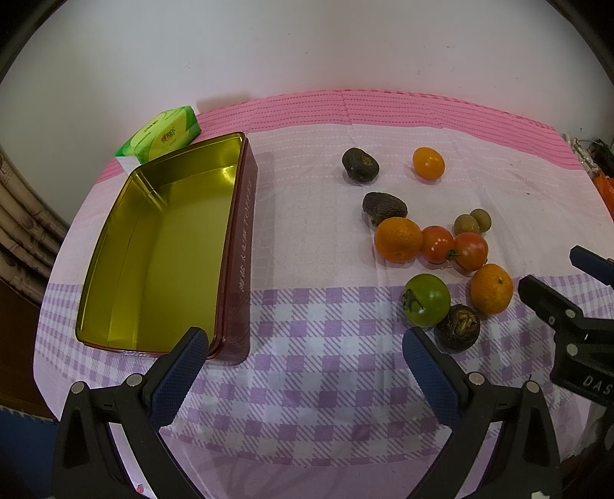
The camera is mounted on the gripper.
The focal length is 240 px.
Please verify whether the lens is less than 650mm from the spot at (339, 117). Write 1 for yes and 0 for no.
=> 1
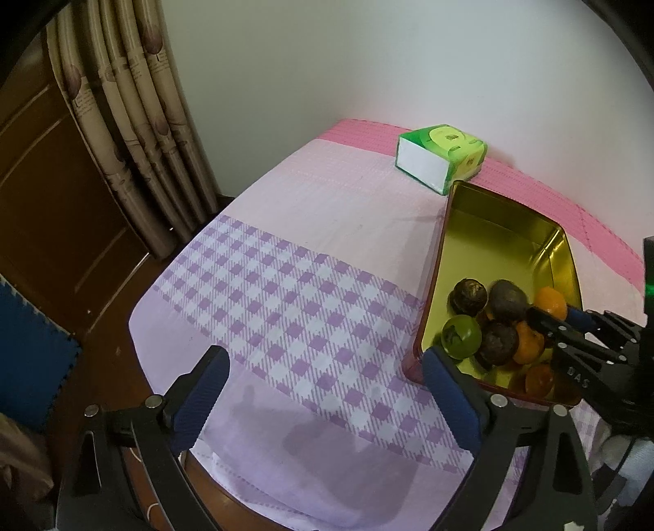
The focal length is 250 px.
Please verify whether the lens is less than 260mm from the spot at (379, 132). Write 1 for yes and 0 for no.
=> 0
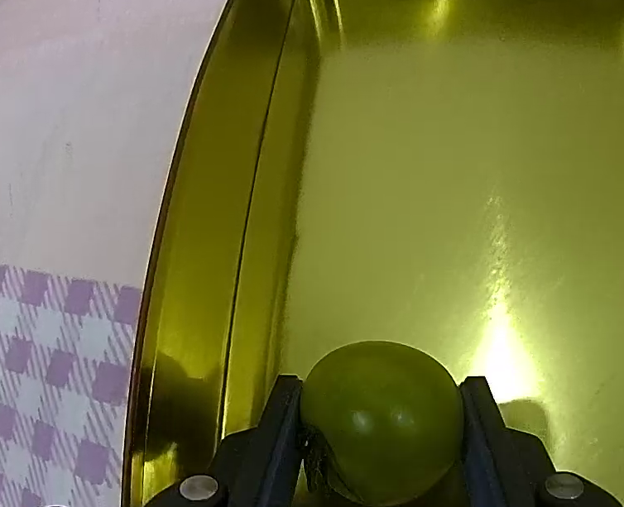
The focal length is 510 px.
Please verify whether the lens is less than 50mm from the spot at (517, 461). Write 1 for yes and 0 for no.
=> 0
